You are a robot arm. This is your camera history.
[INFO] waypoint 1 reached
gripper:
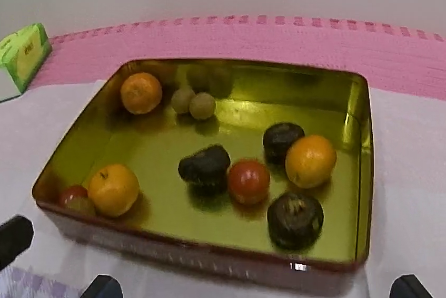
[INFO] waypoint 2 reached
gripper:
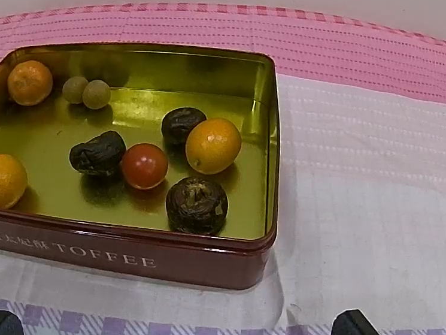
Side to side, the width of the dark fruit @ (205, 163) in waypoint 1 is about 36 millimetres.
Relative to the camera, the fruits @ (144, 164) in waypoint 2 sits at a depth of 239 millimetres.
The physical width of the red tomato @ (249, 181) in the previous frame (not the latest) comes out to 30 millimetres.
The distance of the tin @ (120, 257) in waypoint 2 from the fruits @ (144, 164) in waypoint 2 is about 68 millimetres.
